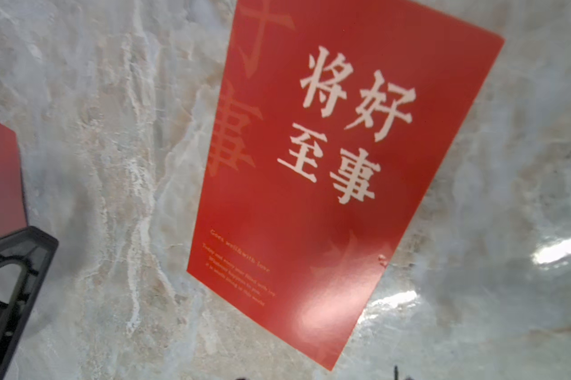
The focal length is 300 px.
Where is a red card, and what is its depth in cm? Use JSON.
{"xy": [356, 72], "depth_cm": 11.2}
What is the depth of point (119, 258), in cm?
19.3
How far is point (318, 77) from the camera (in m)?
0.117
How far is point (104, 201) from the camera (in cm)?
18.4
